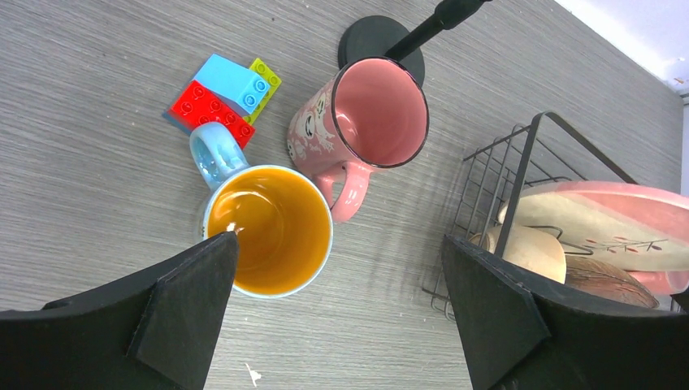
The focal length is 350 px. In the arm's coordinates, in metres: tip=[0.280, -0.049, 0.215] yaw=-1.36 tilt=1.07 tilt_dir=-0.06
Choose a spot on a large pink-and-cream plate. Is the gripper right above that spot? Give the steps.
Large pink-and-cream plate: at (623, 219)
Where the gripper would land: (248, 241)
Gap right in the image ≈ 0.317 m
Gap up in the image ≈ 0.021 m
Image right, in the arm's axes = (cos(yaw), sin(yaw)) = (cos(-1.36), sin(-1.36)) = (0.209, -0.978)
Image up, in the arm's axes = (-sin(yaw), cos(yaw)) = (0.978, 0.209)
Move = gap right × image right + gap up × image up = 0.317 × (0.209, -0.978) + 0.021 × (0.978, 0.209) = (0.087, -0.306) m
New position = tip + move = (0.280, -0.049) + (0.087, -0.306) = (0.367, -0.355) m
Distance to move = √(0.087² + (-0.306)²) = 0.318 m
Lined up (within 0.02 m)? 0.318 ≥ 0.02, so no
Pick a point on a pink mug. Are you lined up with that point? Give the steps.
Pink mug: at (357, 132)
Where the gripper would land: (248, 241)
Gap right in the image ≈ 0.108 m
Gap up in the image ≈ 0.116 m
Image right, in the arm's axes = (cos(yaw), sin(yaw)) = (cos(-1.36), sin(-1.36)) = (0.209, -0.978)
Image up, in the arm's axes = (-sin(yaw), cos(yaw)) = (0.978, 0.209)
Move = gap right × image right + gap up × image up = 0.108 × (0.209, -0.978) + 0.116 × (0.978, 0.209) = (0.136, -0.081) m
New position = tip + move = (0.280, -0.049) + (0.136, -0.081) = (0.416, -0.130) m
Distance to move = √(0.136² + (-0.081)²) = 0.158 m
Lined up (within 0.02 m)? 0.158 ≥ 0.02, so no
